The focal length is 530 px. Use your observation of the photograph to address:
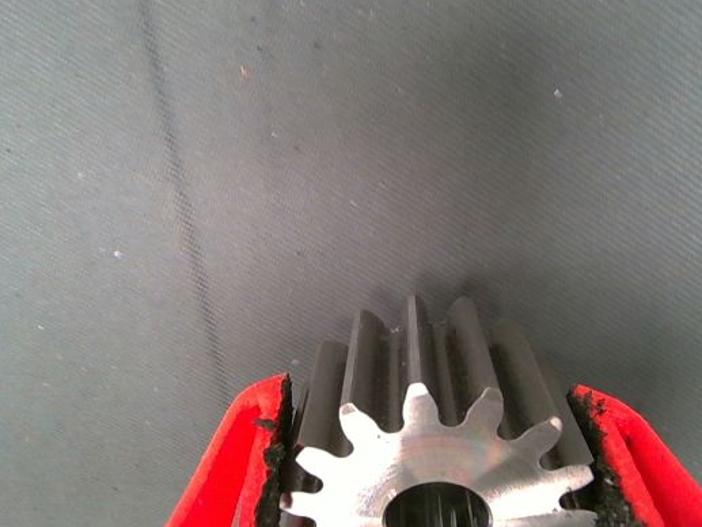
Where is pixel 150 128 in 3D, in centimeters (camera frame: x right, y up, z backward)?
(-4.0, 2.7, -10.9)

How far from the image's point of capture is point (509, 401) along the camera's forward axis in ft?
0.253

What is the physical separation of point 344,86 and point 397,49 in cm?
1.2

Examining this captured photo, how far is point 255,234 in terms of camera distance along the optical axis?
0.376 ft

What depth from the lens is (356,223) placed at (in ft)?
0.366

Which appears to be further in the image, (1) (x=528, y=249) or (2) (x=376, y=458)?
(1) (x=528, y=249)

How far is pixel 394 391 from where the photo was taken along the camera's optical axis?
0.079 m

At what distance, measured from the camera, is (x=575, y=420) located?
0.079 metres

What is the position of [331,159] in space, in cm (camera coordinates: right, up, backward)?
(-0.4, 2.1, -10.8)

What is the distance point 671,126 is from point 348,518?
0.091 m

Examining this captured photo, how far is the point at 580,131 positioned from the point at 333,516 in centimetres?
8.2

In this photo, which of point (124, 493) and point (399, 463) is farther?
point (124, 493)

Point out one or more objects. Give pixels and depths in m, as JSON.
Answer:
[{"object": "larger gear", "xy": [437, 484], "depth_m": 0.081}]

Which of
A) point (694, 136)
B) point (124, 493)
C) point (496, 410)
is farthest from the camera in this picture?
point (124, 493)

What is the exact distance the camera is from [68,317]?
5.02 inches

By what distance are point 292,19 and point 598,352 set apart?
3.73 inches

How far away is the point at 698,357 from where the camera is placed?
114 millimetres

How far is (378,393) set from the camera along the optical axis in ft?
0.254
